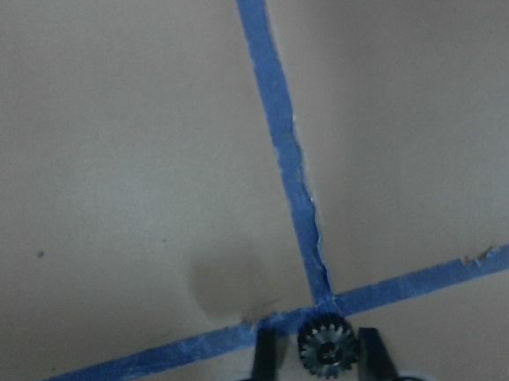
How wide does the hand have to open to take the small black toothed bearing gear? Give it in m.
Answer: Approximately 0.022m.
